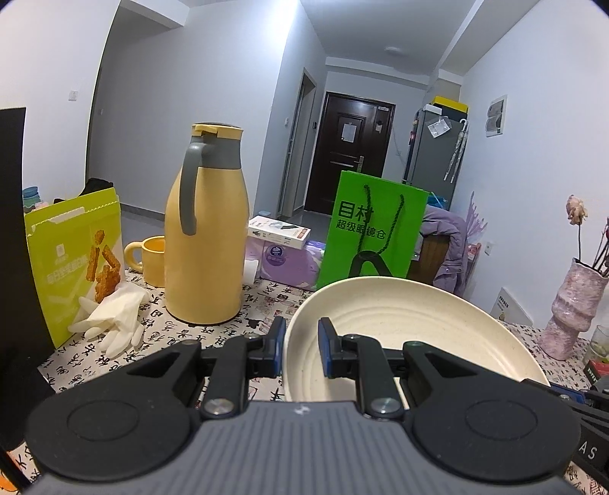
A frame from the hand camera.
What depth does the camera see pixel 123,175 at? Looks like 119.9 in.
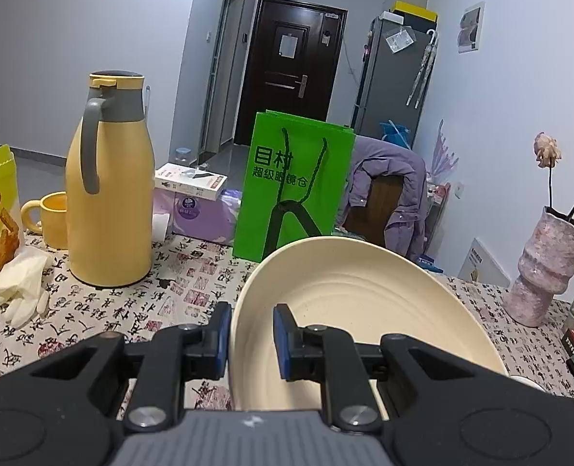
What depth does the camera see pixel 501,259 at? Looks like 53.1 in.
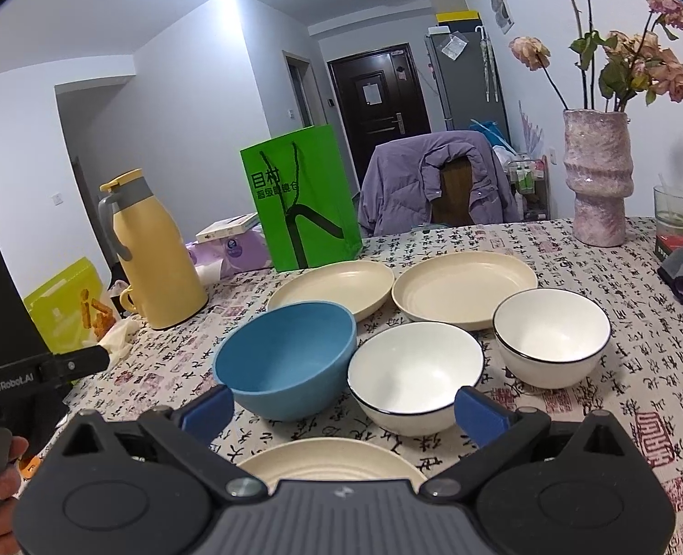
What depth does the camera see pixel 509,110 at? Looks like 90.6 in.
